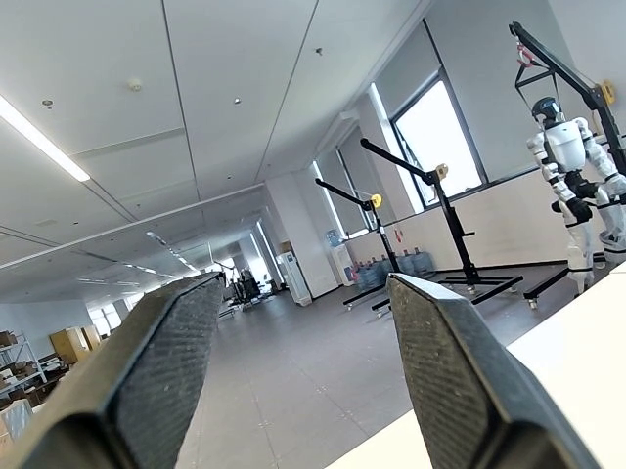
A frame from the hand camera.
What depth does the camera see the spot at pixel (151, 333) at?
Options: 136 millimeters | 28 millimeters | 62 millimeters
62 millimeters

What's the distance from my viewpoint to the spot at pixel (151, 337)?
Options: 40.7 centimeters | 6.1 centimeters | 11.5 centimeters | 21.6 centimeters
6.1 centimeters

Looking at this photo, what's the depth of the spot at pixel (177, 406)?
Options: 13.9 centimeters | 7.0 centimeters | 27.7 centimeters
7.0 centimeters

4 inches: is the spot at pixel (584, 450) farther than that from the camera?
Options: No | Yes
No

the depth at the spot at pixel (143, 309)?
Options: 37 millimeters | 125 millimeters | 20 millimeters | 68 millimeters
68 millimeters

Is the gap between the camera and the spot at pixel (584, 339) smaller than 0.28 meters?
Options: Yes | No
No

